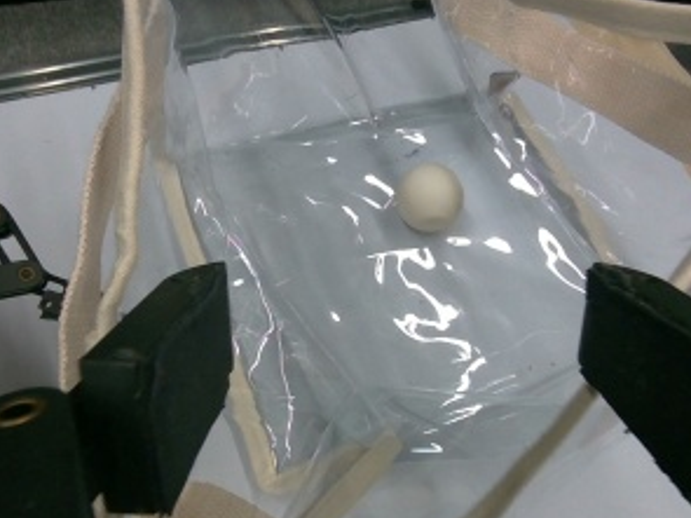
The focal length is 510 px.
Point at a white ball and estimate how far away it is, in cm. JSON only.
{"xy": [429, 191], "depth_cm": 31.8}
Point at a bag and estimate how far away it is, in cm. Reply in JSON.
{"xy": [408, 399], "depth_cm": 27.3}
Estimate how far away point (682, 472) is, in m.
0.073
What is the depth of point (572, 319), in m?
0.306
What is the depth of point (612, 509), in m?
0.263
